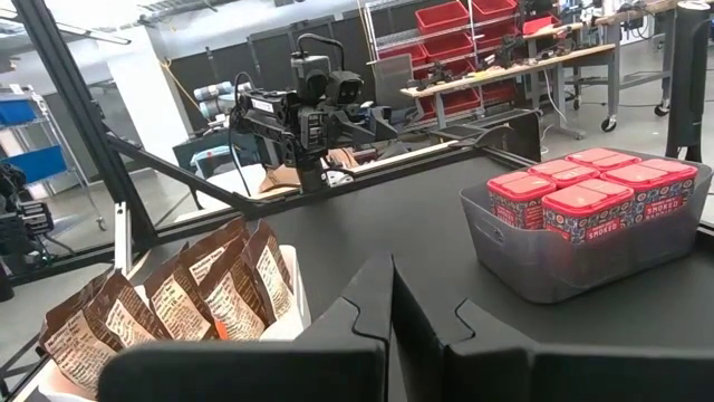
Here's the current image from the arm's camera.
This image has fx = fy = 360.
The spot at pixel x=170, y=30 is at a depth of 4.50 m.
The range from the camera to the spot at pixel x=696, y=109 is 2.01 m.
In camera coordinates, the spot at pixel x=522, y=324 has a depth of 0.32 m.
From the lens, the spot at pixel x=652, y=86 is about 3.94 m away.
